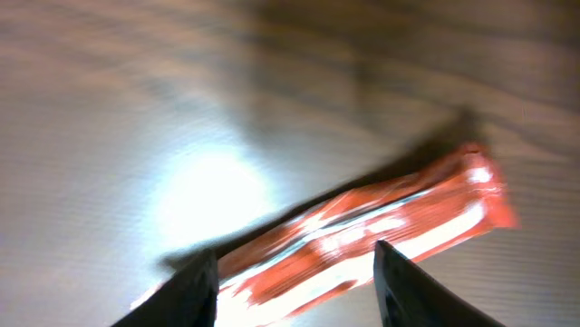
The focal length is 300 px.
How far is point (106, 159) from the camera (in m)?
0.14
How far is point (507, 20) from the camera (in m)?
0.13
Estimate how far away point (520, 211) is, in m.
0.16
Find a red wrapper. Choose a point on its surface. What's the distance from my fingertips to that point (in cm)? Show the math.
Where the fingertips would meet: pixel (286, 270), depth ≈ 9.5 cm
Red wrapper: pixel (426, 210), depth ≈ 14.1 cm
Forward = object depth - fingertip depth = 14.1 - 9.5 = 4.6 cm
Right of the fingertips ≈ 6.7 cm
Down from the fingertips ≈ -1.2 cm
Distance = √(forward² + right² + down²) = √(4.6² + 6.7² + (-1.2)²) = 8.2 cm
